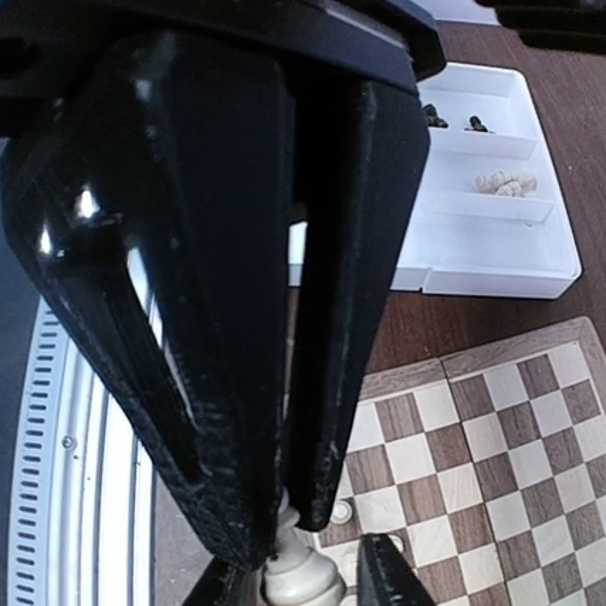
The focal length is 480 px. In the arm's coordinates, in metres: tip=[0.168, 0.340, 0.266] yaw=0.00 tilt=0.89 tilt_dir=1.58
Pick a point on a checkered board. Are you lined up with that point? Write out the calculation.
Checkered board: pixel (493, 459)
Where the gripper would land, going straight down: (307, 558)
Error right in the picture ~ 0.132 m
Error up in the picture ~ 0.048 m
Picture right, in the arm's axes = (cos(yaw), sin(yaw)) = (cos(0.00), sin(0.00)) = (1.000, 0.000)
Picture up, in the arm's axes = (-sin(yaw), cos(yaw)) = (0.000, 1.000)
Move = error right * picture right + error up * picture up = 0.132 * (1.000, 0.000) + 0.048 * (0.000, 1.000) = (0.132, 0.048) m
Goal = tip + move = (0.168, 0.340) + (0.132, 0.048) = (0.300, 0.388) m
Distance to move = sqrt(0.132**2 + 0.048**2) = 0.140 m
Lined up (within 0.02 m)? 0.140 >= 0.02, so no
